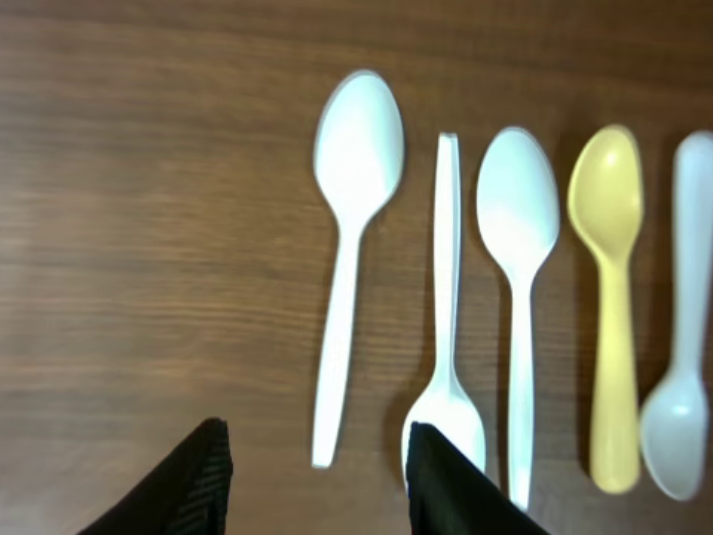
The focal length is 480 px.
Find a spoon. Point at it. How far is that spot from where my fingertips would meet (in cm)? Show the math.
Where the fingertips would meet: pixel (316, 442), depth ≈ 9.5 cm
Spoon: pixel (605, 201), depth ≈ 20.2 cm
Ahead = object depth − fingertip depth = 20.2 − 9.5 = 10.7 cm
Right of the fingertips ≈ 12.2 cm
Down from the fingertips ≈ -6.2 cm
Distance = √(ahead² + right² + down²) = √(10.7² + 12.2² + (-6.2)²) = 17.4 cm
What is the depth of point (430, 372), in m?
0.210
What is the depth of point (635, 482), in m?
0.211
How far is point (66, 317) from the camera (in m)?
0.197
